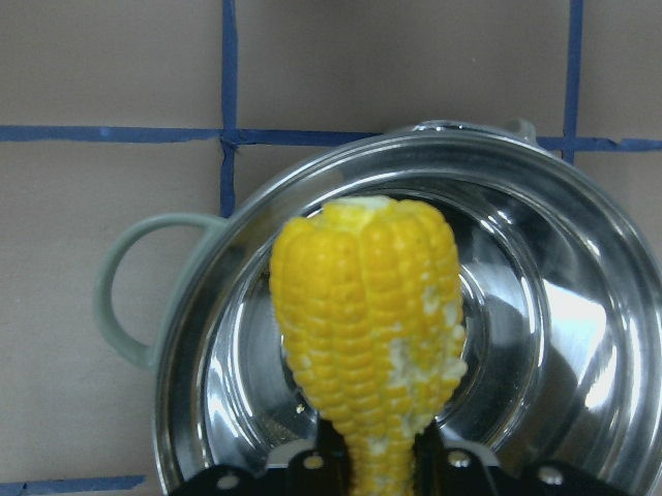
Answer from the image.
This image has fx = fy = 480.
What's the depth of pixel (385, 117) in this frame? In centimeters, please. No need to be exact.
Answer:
Approx. 33 cm.
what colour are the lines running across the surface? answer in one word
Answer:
blue
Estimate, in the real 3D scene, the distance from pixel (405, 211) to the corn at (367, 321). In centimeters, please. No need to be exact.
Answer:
Approx. 3 cm.
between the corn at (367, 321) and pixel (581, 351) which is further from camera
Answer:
Pixel (581, 351).
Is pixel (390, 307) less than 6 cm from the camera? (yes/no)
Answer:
No.
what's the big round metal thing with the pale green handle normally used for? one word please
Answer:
cooking
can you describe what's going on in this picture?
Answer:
a robot gripper is holding a yellow ear of corn over a shiny metal pot, seen from above. the pot has a pale green handle on its left side. it sits on a plain greyish-brown surface marked with blue lines in a grid.
